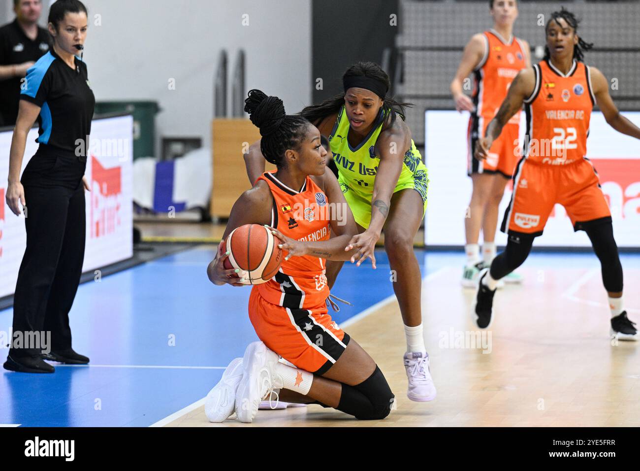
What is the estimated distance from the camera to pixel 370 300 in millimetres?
15883

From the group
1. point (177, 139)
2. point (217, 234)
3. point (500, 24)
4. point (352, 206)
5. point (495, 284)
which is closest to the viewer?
point (352, 206)

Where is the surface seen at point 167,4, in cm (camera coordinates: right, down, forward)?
(-226, -343, 3002)

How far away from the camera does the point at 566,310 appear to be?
48.9ft

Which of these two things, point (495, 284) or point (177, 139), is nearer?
point (495, 284)

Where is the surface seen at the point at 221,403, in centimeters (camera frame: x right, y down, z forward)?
(-43, 73, 885)

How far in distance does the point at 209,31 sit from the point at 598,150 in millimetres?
10457

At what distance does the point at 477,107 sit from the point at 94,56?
1363 cm

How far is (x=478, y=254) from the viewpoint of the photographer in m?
18.4

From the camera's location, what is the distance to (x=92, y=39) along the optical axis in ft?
99.4

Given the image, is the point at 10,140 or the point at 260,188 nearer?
the point at 260,188

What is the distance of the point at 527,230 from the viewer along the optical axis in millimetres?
12664

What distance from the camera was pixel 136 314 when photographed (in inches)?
582

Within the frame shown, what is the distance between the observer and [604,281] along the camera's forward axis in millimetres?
12734

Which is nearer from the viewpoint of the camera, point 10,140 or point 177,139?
point 10,140

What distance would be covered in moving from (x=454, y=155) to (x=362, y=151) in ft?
37.6

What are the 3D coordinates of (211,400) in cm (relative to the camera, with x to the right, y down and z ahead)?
(-48, 73, 888)

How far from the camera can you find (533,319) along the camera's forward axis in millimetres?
14297

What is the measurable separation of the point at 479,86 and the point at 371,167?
7910 millimetres

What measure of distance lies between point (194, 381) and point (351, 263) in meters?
9.36

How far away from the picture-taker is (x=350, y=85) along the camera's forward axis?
31.7 ft

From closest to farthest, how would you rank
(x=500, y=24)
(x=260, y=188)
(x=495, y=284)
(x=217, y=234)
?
(x=260, y=188) → (x=495, y=284) → (x=500, y=24) → (x=217, y=234)

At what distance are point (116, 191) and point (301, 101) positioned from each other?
1097 centimetres
